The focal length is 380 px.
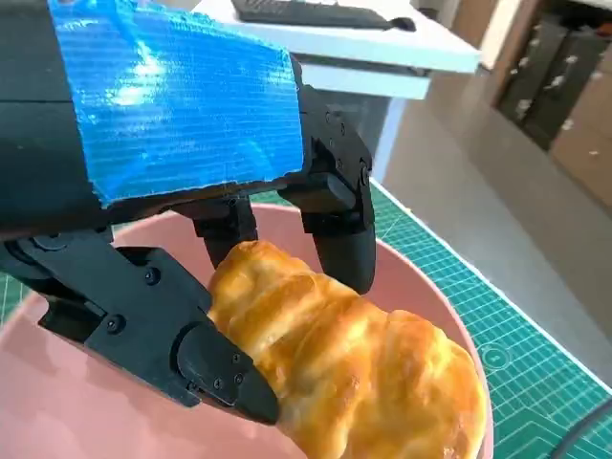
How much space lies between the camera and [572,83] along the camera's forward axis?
6.706 ft

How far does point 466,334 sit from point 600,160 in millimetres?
2213

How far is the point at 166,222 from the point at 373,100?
41.39 inches

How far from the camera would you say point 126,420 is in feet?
0.637

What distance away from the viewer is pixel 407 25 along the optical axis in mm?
936

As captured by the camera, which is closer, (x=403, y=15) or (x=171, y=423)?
(x=171, y=423)

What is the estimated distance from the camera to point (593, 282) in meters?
1.415

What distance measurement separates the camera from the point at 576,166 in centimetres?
197.9

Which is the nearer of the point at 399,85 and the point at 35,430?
the point at 35,430

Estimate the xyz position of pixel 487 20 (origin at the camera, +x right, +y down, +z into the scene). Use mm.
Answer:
(1355, -1571, 2758)

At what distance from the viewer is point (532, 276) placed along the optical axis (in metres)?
1.405

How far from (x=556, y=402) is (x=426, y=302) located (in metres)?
0.144

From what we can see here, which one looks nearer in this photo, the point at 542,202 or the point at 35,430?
the point at 35,430

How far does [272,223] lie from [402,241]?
187mm

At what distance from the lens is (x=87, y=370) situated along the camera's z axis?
17.7 cm

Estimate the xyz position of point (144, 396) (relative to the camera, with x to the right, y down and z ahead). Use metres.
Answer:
(-0.089, 0.092, 0.207)

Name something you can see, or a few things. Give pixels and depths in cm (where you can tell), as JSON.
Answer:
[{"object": "pink wall", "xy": [449, 306], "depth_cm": 19.3}, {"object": "bread", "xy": [354, 367]}]

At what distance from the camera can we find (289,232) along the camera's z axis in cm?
24.2
